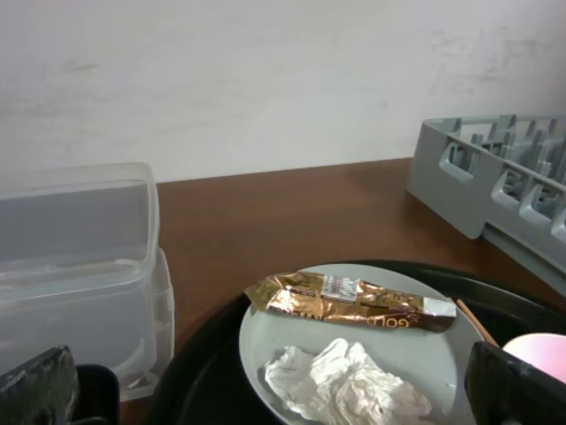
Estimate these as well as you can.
> How far does the plate at (269, 332) sit to either side of the jaws? Use a full sentence.
To be in line with the plate at (269, 332), the fingertips should slide 4 millimeters to the left.
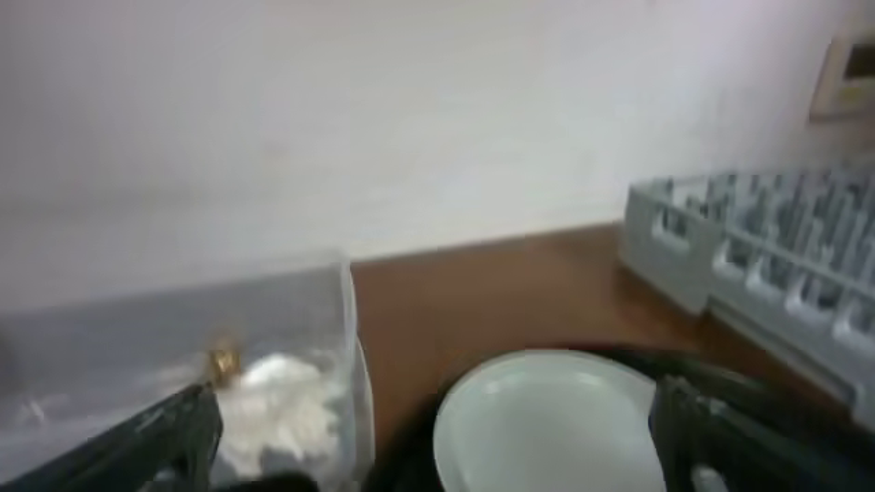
> How far does the plate at (548, 424) sit to either side of the jaws? Use a full sentence.
To be in line with the plate at (548, 424), the fingertips should slide 85 millimeters to the right.
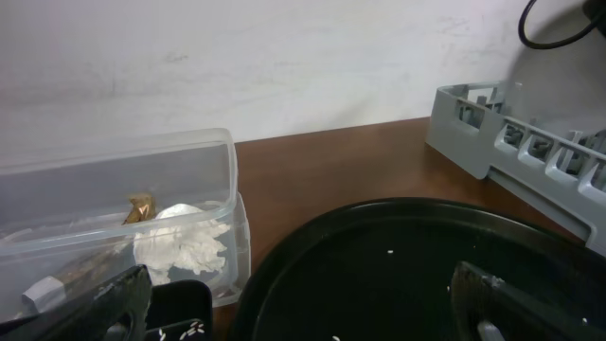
> How far does the tub at (189, 162) sit to either side of the jaws? Use a full sentence.
To be in line with the tub at (189, 162), the fingertips should slide 149 millimeters to the left.
